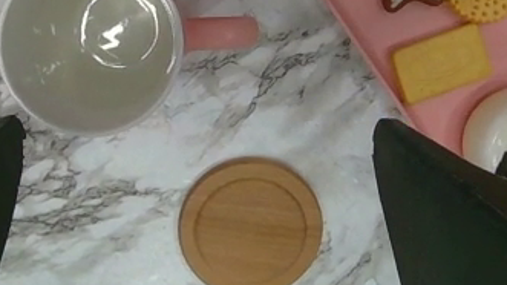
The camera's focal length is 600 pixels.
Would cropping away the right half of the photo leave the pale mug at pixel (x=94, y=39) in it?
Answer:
Yes.
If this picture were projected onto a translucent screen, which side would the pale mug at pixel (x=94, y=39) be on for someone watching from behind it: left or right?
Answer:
Right.
